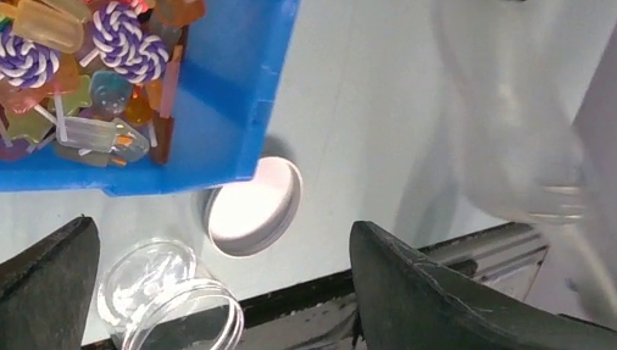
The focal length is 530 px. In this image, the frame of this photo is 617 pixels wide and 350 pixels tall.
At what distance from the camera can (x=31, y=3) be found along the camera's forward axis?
0.189 m

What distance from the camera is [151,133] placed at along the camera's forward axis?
10.22 inches

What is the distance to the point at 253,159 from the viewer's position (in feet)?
0.757

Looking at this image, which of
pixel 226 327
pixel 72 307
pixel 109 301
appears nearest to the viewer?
pixel 72 307

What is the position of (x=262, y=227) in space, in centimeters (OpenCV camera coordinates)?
(-3.8, 4.2, 42.0)

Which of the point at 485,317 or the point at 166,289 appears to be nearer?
the point at 485,317

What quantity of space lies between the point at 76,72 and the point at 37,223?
12.3 centimetres

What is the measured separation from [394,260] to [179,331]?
0.343 meters

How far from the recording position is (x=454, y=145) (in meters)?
0.557

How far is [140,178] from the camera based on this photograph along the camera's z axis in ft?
0.862

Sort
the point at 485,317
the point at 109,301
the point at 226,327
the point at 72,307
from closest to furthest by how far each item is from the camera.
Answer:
the point at 485,317 → the point at 72,307 → the point at 109,301 → the point at 226,327

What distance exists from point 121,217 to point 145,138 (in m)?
0.092

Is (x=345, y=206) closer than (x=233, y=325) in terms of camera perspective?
No

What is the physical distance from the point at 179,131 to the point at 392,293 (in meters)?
0.171

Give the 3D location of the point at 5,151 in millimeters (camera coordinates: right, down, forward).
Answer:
(-139, -10, 222)

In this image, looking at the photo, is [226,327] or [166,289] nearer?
[166,289]

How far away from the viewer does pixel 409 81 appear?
0.465 m

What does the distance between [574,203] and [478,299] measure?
0.589 feet

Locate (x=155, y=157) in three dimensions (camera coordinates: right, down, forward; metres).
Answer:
(-0.081, -0.009, 0.266)

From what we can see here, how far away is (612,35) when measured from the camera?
682 millimetres

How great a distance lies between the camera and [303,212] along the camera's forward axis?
1.473ft

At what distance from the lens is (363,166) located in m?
0.475
